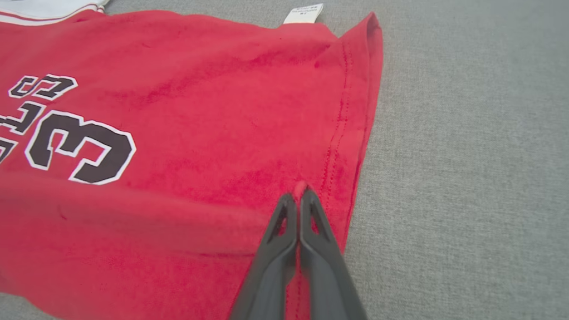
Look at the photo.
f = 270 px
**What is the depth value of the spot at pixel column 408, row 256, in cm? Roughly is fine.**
around 14 centimetres

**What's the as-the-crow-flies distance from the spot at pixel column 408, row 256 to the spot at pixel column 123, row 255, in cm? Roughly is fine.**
around 14 centimetres

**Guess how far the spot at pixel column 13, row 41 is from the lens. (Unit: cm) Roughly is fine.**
around 25 centimetres

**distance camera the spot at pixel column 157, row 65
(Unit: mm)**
around 205 millimetres

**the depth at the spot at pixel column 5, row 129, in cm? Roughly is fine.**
around 20 centimetres

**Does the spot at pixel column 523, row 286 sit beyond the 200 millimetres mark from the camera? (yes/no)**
no

